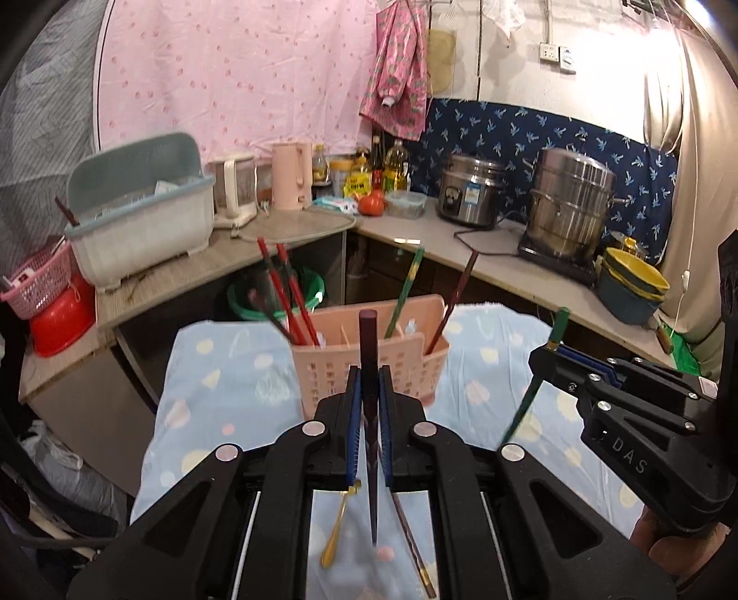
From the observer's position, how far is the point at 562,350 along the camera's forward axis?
14.0 cm

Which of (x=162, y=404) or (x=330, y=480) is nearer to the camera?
(x=330, y=480)

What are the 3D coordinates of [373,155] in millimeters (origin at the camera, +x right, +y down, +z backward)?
(18, -642, -1153)

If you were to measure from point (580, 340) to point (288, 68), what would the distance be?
133.4 cm

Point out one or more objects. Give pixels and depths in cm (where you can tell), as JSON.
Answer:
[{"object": "dish bin", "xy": [139, 217], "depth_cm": 43.7}, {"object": "wall", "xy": [615, 85]}, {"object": "spoon", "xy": [330, 551]}, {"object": "cloth", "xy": [231, 383], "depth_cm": 37.1}]

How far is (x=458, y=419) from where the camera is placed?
35.5 centimetres

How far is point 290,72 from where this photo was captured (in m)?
0.778

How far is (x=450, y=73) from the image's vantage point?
1.018 m

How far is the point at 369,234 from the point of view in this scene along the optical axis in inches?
34.41

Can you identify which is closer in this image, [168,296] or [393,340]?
[393,340]

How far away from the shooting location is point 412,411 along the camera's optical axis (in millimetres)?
90

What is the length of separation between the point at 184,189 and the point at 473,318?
26.53 inches

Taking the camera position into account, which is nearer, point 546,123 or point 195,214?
point 195,214

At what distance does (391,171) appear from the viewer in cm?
111.9

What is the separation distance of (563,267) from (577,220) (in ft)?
0.490

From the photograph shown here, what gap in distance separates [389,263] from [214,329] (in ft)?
2.259

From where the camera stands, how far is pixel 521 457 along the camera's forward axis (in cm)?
5.9

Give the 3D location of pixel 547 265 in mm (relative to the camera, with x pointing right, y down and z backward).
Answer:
(540, -104, -736)
